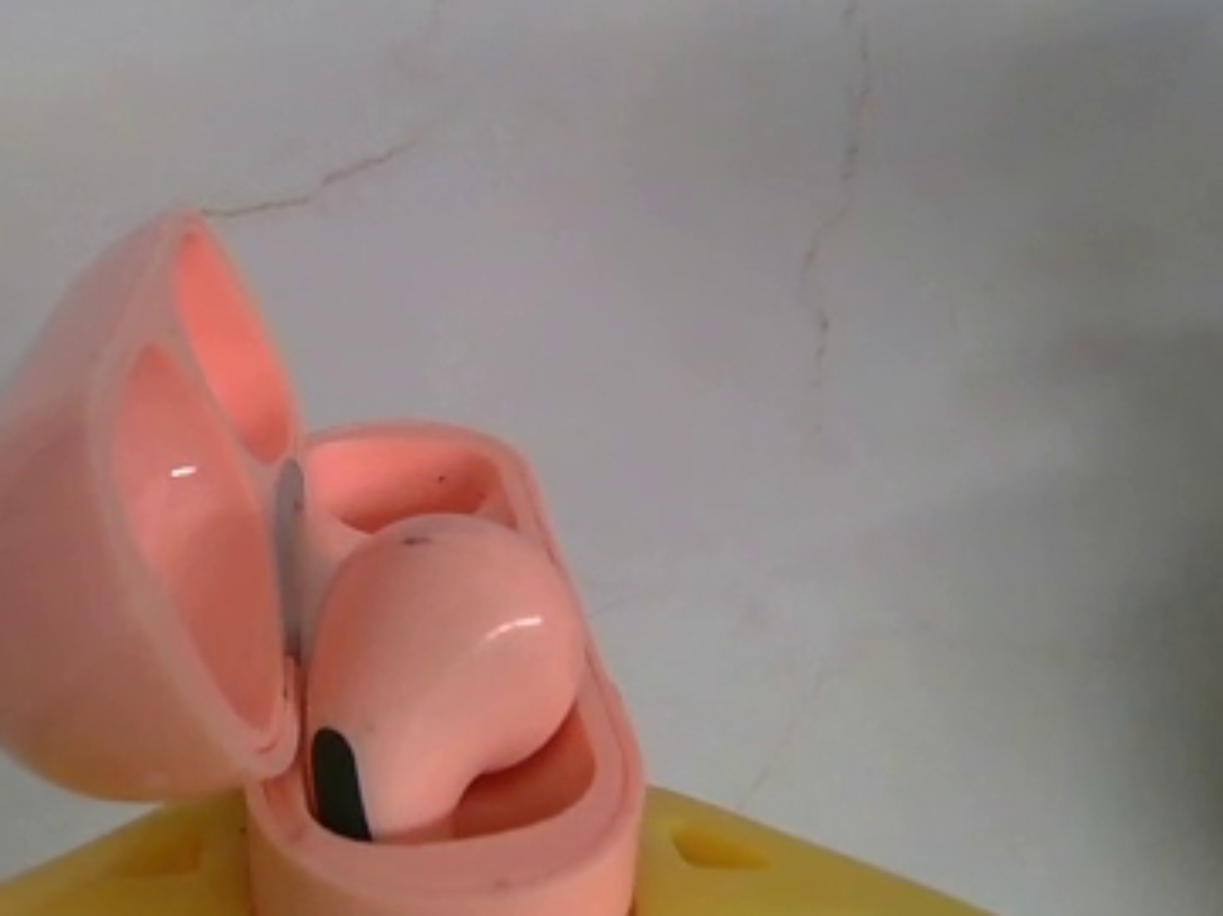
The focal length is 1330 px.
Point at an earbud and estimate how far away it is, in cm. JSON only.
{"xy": [447, 647], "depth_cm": 7.3}
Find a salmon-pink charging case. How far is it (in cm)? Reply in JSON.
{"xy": [140, 535], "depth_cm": 7.0}
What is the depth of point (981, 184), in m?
0.36
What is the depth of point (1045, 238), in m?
0.35
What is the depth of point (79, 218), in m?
0.29
